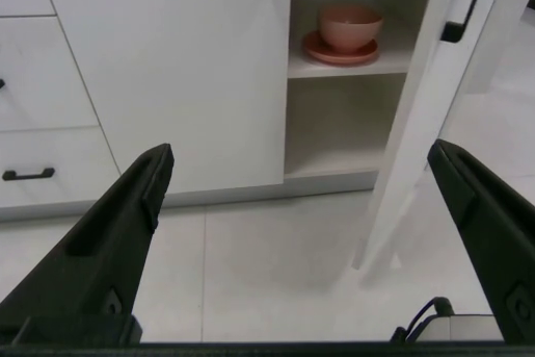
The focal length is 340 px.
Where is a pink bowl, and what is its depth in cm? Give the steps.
Location: (339, 27)
Edge pixels: (319, 28), (379, 28)
Span in the image = 379 − 319 = 60 px
Actual span ≈ 12.4 cm
Depth = focal length × actual span / span in the image = 340 × 12.4 / 60 = 70.3 cm
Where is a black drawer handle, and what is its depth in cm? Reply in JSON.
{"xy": [8, 176], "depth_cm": 72.6}
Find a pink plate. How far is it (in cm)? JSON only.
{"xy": [316, 46], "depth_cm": 73.2}
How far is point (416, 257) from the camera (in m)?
0.82
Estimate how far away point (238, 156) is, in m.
0.78
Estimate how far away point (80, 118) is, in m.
0.67
